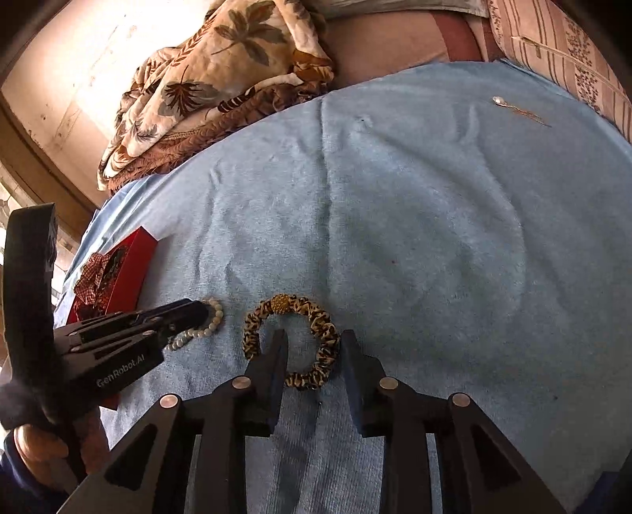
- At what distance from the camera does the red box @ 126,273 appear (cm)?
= 23.0
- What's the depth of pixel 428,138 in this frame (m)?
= 0.184
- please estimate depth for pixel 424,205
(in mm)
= 150
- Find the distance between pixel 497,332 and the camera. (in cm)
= 9.1
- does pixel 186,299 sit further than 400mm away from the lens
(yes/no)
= No.
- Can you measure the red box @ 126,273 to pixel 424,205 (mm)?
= 314
